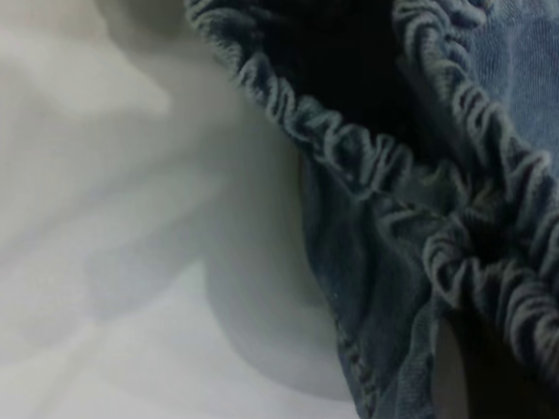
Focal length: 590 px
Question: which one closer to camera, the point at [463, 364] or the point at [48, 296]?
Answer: the point at [463, 364]

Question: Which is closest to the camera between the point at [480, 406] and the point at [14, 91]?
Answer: the point at [480, 406]

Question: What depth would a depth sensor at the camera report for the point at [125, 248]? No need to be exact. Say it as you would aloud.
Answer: sixteen centimetres

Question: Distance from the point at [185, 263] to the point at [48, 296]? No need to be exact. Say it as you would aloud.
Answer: four centimetres

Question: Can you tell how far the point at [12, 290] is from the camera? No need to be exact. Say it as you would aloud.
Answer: fifteen centimetres

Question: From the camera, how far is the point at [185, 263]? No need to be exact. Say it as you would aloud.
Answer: eighteen centimetres

